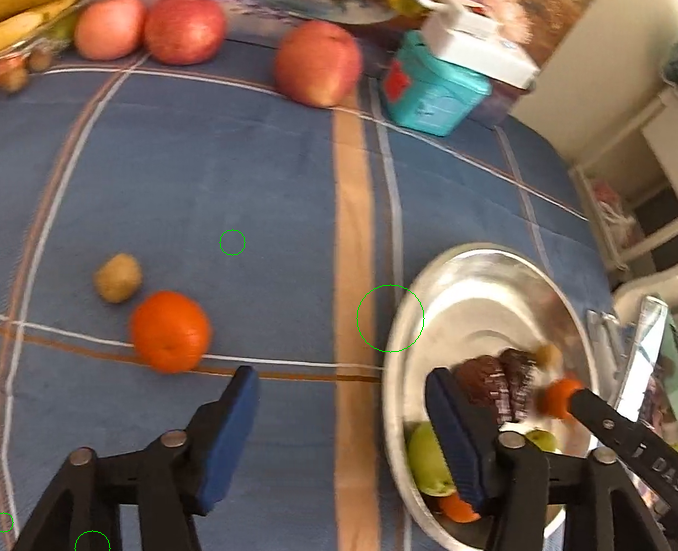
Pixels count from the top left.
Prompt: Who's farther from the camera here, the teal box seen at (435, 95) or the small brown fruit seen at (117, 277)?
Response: The teal box

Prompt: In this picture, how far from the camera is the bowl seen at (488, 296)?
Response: 25.2cm

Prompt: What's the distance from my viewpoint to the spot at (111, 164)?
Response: 17.7cm

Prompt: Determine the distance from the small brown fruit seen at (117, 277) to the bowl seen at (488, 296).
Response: 25.5cm

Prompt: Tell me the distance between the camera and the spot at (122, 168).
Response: 17.9cm

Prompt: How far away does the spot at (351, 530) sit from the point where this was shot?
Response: 15.1cm

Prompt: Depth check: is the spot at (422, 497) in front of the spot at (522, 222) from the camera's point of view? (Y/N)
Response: Y

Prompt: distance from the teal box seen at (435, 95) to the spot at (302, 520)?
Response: 33.4cm

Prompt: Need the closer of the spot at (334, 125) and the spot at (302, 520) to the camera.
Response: The spot at (302, 520)

